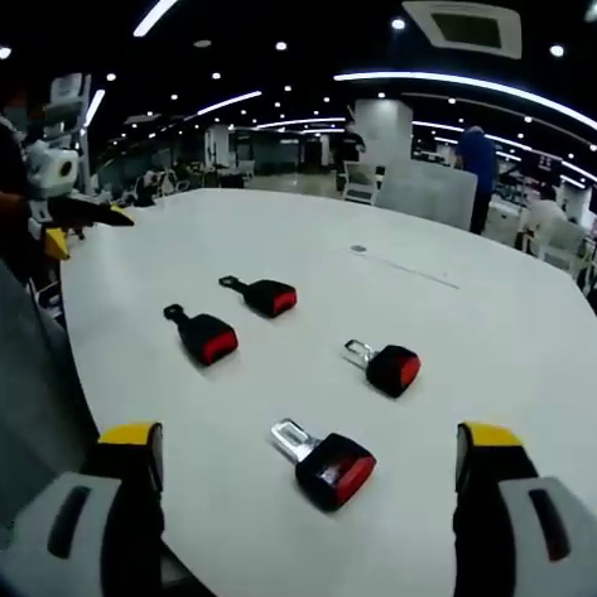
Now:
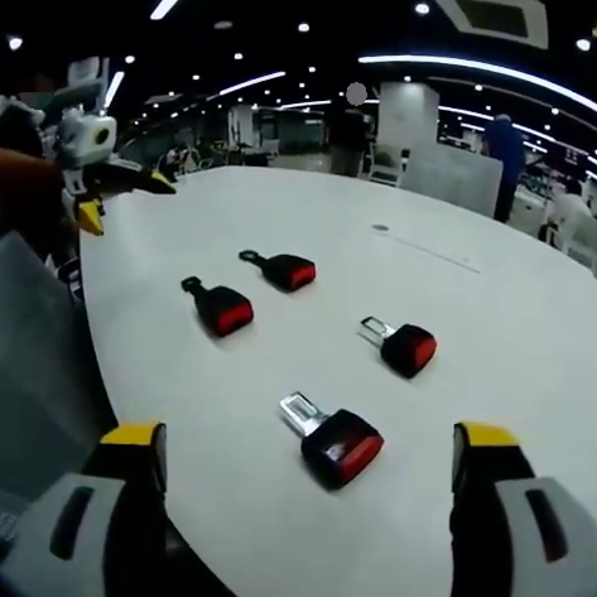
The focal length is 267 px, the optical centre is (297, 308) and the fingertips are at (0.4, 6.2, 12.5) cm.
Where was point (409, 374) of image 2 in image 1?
[395, 393]
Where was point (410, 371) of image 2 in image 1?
[396, 391]
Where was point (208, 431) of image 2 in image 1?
[201, 460]
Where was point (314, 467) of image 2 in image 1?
[309, 491]
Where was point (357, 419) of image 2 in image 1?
[349, 442]
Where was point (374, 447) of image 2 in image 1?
[367, 468]
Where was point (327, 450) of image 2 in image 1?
[322, 473]
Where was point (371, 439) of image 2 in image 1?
[364, 461]
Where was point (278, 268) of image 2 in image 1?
[259, 293]
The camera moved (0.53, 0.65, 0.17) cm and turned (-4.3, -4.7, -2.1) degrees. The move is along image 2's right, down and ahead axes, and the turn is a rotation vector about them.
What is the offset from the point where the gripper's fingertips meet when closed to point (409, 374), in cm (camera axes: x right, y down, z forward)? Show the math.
In image 1: (395, 393)
Lens distortion: small
With the camera's turn undone = (395, 393) rotated by (4.3, 4.7, 2.1) degrees = (415, 378)
Shift in x = 415 - 409 = 6 px, too small to triangulate
Depth ≈ 23.9 cm
Right of the camera ≈ 10.9 cm
Down from the camera ≈ 6.4 cm
Offset = (right, down, depth) - fingertips = (10.9, 6.4, 23.9) - (0.4, 6.2, 12.5) = (10.5, 0.2, 11.4) cm
Between the fingers? no
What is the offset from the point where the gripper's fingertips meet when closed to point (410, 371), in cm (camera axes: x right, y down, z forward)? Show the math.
In image 1: (396, 391)
Lens distortion: small
With the camera's turn undone = (396, 391) rotated by (4.3, 4.7, 2.1) degrees = (417, 376)
Shift in x = 417 - 410 = 7 px, too small to triangulate
Depth ≈ 23.7 cm
Right of the camera ≈ 10.9 cm
Down from the camera ≈ 6.1 cm
Offset = (right, down, depth) - fingertips = (10.9, 6.1, 23.7) - (0.4, 6.2, 12.5) = (10.5, -0.1, 11.2) cm
Between the fingers? no
